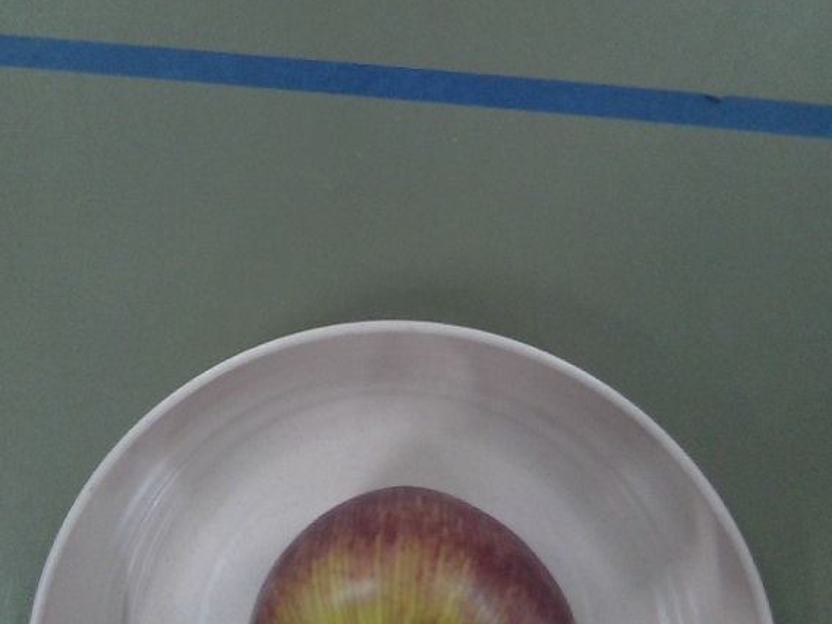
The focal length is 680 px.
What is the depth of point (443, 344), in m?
0.183
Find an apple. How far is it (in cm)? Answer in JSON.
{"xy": [407, 588], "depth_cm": 13.4}
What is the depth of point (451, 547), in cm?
14.1
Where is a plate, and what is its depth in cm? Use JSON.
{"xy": [322, 416], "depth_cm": 20.1}
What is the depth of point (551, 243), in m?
0.206
